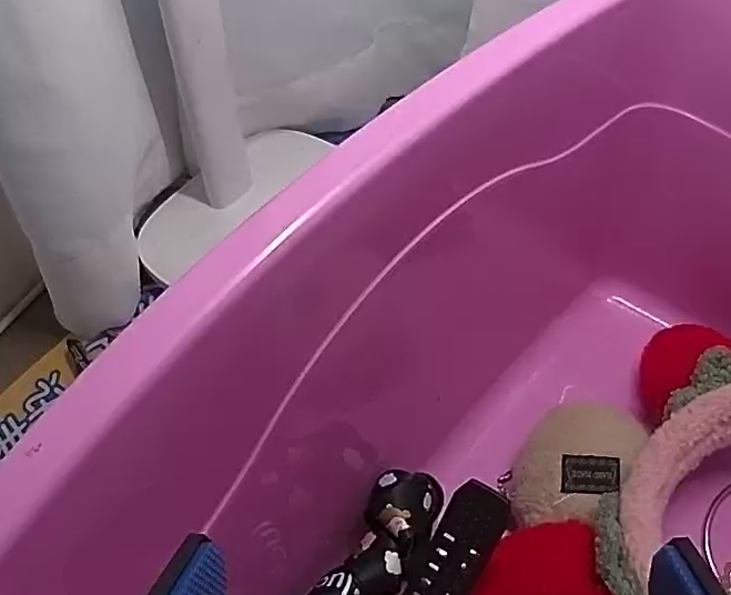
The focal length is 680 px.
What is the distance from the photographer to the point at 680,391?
26.9 cm

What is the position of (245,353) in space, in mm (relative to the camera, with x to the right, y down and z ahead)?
(-28, 13, 157)

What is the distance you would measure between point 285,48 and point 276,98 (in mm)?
37

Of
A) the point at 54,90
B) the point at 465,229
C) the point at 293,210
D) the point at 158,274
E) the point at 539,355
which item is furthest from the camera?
the point at 158,274

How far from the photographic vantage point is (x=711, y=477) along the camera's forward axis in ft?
0.947

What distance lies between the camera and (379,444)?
0.241m

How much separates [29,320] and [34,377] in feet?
0.137

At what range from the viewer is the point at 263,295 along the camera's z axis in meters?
0.153

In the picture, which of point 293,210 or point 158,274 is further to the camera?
point 158,274

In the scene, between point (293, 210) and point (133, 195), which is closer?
point (293, 210)

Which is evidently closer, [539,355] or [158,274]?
[539,355]

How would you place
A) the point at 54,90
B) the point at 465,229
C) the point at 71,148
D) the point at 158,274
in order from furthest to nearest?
the point at 158,274
the point at 71,148
the point at 54,90
the point at 465,229

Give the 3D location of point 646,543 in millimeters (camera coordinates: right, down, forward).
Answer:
(97, 84, 210)

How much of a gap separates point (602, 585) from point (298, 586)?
0.111 m

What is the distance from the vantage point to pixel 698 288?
1.043 feet

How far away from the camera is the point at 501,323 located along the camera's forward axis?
11.21 inches

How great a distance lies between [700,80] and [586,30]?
78 millimetres

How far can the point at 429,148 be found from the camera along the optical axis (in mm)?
179

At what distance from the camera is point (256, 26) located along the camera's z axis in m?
0.332

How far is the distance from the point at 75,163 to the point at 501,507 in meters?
0.226

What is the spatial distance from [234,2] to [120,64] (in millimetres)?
64

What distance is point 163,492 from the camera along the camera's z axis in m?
0.152

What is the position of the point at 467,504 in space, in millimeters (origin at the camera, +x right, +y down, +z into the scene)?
(34, 69, 219)
